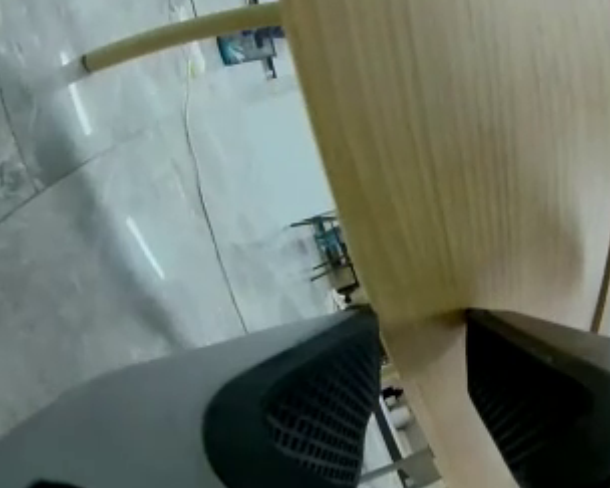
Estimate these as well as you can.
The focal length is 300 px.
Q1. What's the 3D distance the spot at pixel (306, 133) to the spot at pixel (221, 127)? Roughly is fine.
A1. They're about 54 cm apart.

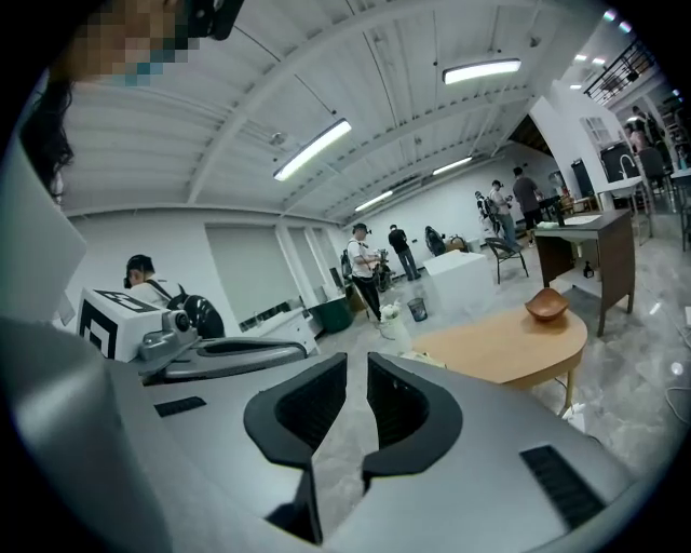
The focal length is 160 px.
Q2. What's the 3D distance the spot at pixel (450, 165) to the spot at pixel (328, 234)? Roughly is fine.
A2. They're about 374 cm apart.

